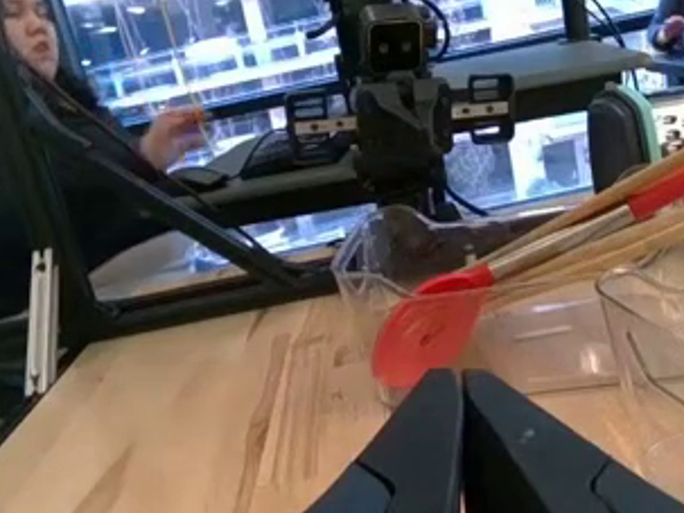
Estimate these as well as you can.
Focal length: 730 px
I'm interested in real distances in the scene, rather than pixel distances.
- Measure pixel column 262, row 12 to pixel column 599, row 265, straight line.
- 2167 millimeters.
- Which object lies further away from the lens, pixel column 594, row 502 or pixel column 89, row 265?
- Pixel column 89, row 265.
- I want to know how far pixel column 238, row 32 is from the camera.
- 2433 millimeters.
- Please tell me the depth of pixel column 599, row 265 as seen from the camera.
- 439 millimeters.
